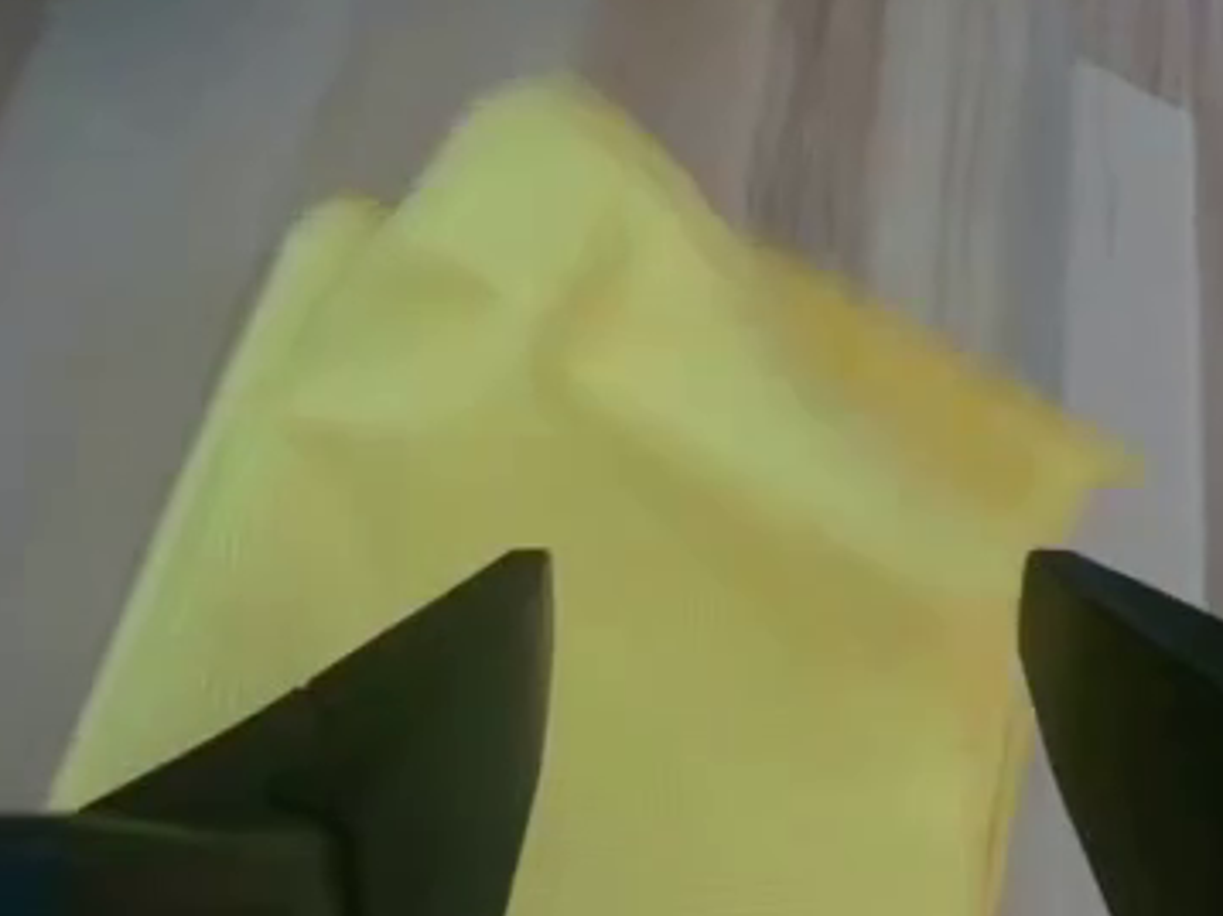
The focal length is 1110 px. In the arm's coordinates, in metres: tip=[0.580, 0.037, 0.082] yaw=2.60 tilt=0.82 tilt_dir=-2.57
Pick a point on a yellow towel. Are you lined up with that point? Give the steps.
Yellow towel: pixel (555, 374)
Going straight down, the gripper lands at: (517, 680)
Offset right in the image ≈ 0.003 m
Offset up in the image ≈ 0.055 m
Image right, in the arm's axes = (cos(yaw), sin(yaw)) = (cos(2.60), sin(2.60)) = (-0.857, 0.516)
Image up, in the arm's axes = (-sin(yaw), cos(yaw)) = (-0.516, -0.857)
Move = offset right * image right + offset up * image up = 0.003 * (-0.857, 0.516) + 0.055 * (-0.516, -0.857) = (-0.031, -0.046) m
Target = tip + move = (0.580, 0.037) + (-0.031, -0.046) = (0.549, -0.009) m
Distance to move = sqrt((-0.031)^2 + (-0.046)^2) = 0.055 m
Lined up (within 0.02 m)? 0.055 >= 0.02, so no
